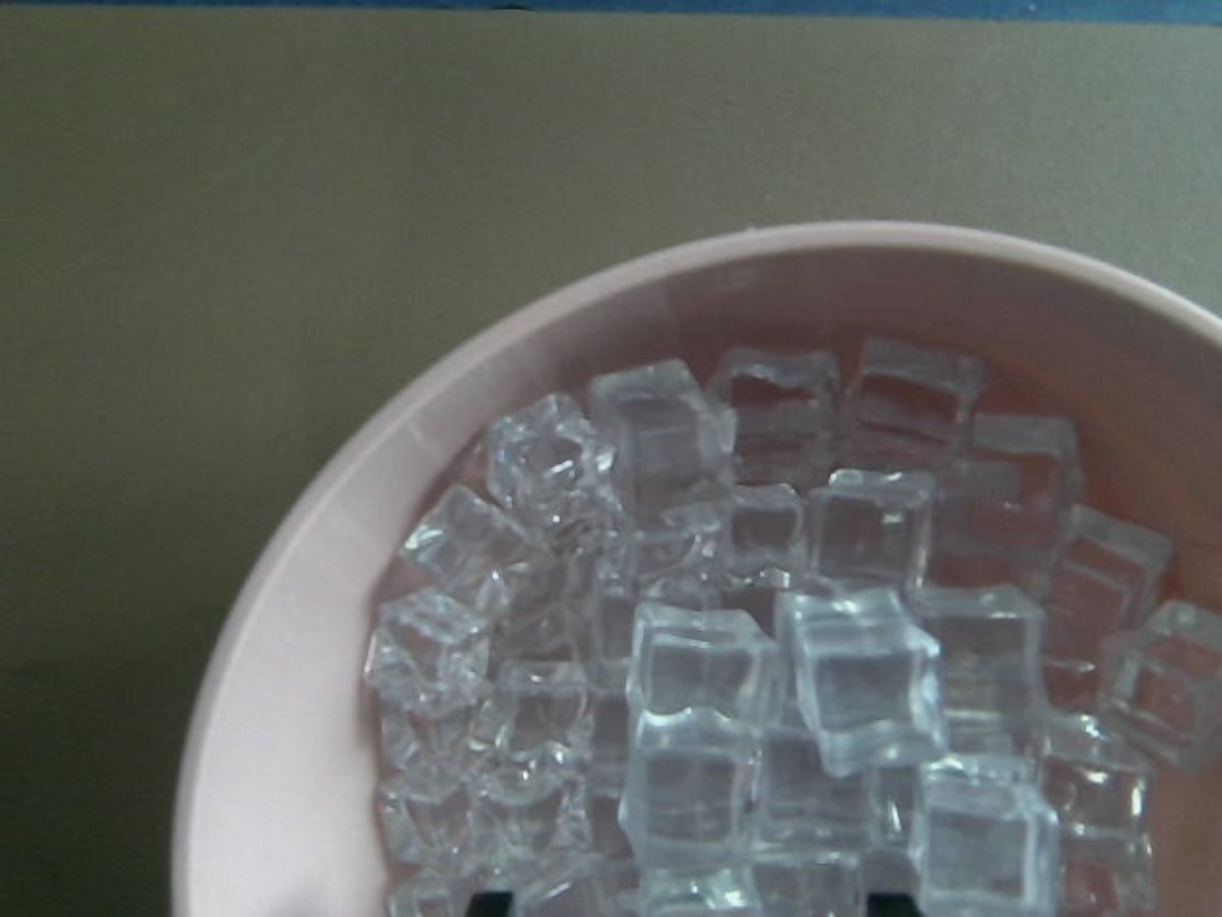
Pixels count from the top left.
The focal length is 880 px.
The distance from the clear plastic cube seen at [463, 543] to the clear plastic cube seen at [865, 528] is 8 centimeters.
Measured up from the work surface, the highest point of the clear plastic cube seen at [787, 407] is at 5 centimeters.
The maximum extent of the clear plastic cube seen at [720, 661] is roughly 3 centimeters.
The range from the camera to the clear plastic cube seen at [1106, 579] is 17 centimeters.
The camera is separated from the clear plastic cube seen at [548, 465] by 17 centimeters.
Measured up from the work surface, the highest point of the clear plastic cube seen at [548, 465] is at 6 centimeters.
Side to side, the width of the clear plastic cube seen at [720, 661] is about 2 centimeters.
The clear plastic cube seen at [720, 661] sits 17 centimeters from the camera.
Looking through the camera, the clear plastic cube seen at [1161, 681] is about 17 centimeters away.
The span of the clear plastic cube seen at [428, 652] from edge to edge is 2 centimeters.
